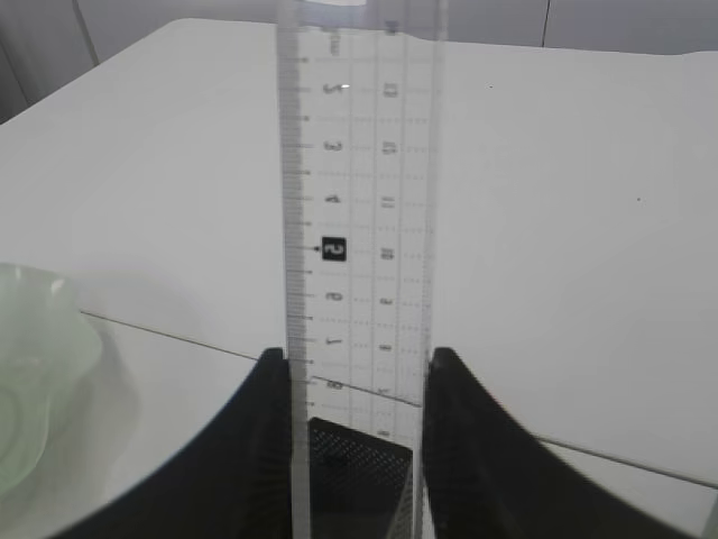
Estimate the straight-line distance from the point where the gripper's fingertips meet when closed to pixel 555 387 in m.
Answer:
0.265

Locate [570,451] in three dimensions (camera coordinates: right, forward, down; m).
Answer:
(0.119, 0.315, 0.116)

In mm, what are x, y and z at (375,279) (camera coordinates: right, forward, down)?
(3, 111, 6)

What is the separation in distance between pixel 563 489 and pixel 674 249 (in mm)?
425

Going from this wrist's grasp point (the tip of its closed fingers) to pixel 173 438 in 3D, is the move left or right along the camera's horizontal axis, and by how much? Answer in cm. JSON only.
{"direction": "left", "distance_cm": 11.5}

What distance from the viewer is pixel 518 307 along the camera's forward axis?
400 millimetres

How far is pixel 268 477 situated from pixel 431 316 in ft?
1.063

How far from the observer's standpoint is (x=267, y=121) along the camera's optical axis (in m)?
0.651

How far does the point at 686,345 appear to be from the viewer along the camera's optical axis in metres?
0.363

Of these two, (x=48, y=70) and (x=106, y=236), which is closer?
(x=106, y=236)

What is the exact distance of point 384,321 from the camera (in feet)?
0.372

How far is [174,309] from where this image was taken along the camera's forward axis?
42.7cm

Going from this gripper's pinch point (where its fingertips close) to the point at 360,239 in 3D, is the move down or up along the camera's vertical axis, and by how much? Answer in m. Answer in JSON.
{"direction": "up", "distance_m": 0.027}

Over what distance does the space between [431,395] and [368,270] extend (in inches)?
1.07

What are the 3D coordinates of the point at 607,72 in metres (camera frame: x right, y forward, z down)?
(0.300, 0.676, -0.214)

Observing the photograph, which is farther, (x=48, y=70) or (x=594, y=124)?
(x=48, y=70)

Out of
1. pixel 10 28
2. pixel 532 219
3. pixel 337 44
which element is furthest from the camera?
pixel 10 28

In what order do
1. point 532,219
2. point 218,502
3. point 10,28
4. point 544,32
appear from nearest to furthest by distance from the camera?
point 218,502 < point 532,219 < point 544,32 < point 10,28

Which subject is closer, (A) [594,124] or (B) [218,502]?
(B) [218,502]

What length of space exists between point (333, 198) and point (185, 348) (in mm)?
324

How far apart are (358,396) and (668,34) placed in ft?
2.700

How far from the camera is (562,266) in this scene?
0.428m

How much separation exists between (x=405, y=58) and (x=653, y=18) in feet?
2.628

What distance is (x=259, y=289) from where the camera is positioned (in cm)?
43.7

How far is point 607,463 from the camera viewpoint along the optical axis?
0.308 metres

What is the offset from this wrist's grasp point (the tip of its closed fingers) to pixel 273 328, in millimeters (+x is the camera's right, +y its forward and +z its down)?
(-63, 284, 34)

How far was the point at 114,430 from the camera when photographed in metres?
0.350
